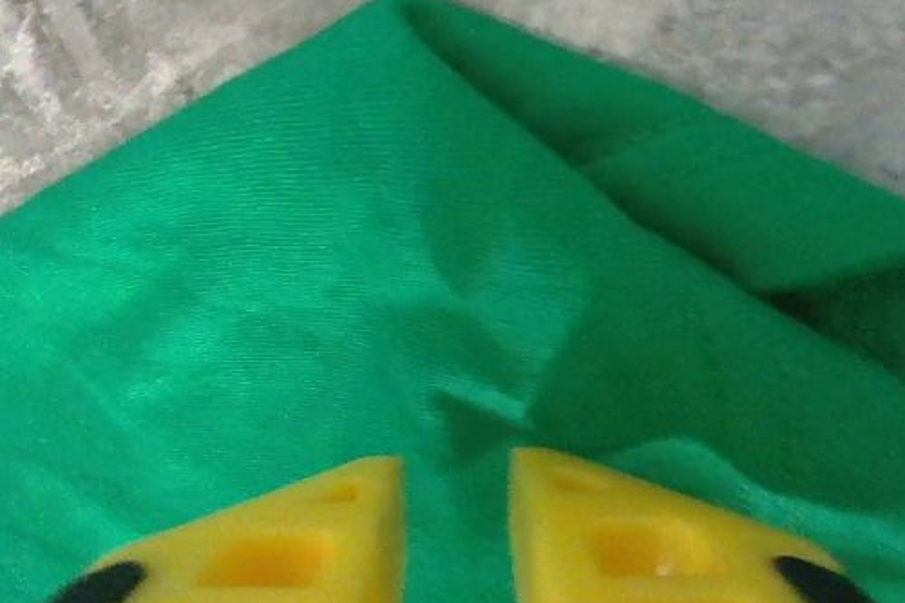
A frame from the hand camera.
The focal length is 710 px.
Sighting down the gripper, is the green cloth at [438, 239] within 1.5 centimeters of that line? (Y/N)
N
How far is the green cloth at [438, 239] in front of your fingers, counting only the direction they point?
0.5 inches
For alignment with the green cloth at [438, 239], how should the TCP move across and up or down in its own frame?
left: 0.1 inches, then up: 1.2 inches
